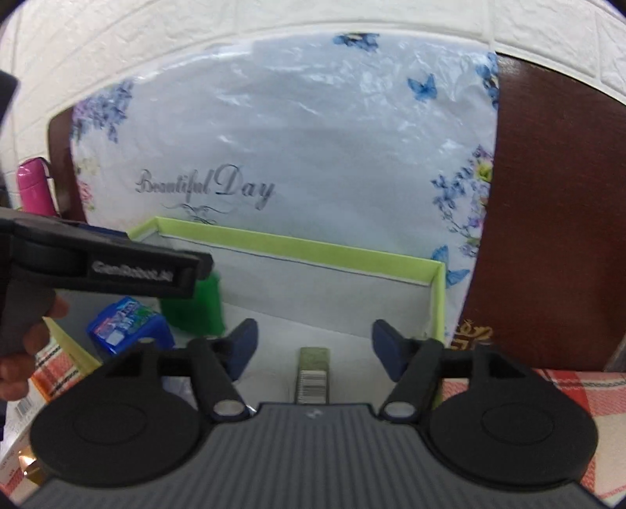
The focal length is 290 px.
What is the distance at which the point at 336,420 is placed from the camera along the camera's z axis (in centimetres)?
5.3

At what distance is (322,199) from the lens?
8.19 inches

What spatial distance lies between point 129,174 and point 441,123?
302 mm

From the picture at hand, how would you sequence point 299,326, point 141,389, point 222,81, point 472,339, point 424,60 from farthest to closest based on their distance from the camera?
point 299,326 → point 472,339 → point 222,81 → point 424,60 → point 141,389

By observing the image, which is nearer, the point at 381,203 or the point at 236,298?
the point at 381,203

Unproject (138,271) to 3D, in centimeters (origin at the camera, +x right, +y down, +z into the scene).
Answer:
(-7.0, 0.7, 10.2)

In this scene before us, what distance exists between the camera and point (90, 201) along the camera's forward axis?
315 millimetres

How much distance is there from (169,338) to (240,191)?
13.2 centimetres

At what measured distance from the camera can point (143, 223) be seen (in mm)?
263

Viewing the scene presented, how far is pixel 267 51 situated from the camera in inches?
6.75

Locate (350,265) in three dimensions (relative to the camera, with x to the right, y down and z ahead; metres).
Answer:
(0.028, 0.009, 0.215)

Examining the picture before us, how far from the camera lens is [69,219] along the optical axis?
37.5 cm

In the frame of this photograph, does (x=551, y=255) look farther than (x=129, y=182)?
No

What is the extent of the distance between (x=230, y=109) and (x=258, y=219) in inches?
3.66

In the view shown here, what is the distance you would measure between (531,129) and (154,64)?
329 mm

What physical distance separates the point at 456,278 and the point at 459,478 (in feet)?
0.604

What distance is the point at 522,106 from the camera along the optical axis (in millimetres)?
132

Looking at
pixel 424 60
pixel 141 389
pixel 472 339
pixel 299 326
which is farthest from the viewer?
pixel 299 326

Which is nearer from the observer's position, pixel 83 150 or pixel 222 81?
pixel 222 81

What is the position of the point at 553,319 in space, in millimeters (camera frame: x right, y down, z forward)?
(203, 56, 179)

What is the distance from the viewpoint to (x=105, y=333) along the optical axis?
0.170m

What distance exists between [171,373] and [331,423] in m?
0.053

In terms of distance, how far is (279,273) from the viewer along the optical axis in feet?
0.794
